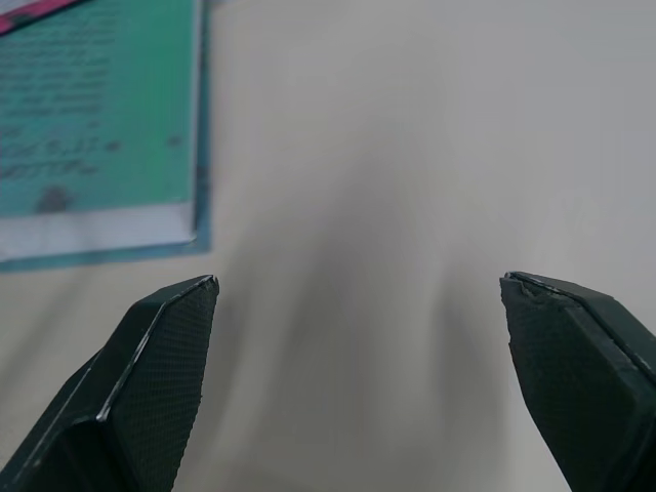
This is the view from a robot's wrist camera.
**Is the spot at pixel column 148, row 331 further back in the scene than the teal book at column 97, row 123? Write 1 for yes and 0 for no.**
0

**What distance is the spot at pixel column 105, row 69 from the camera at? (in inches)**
The depth is 6.3 in.

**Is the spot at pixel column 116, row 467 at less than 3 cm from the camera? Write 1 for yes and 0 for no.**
0

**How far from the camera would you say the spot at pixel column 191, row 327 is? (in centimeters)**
That's 8.4 cm.

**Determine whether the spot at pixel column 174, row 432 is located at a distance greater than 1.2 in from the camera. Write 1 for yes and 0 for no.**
1

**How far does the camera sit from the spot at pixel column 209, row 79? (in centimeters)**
It's 18.3 cm away.

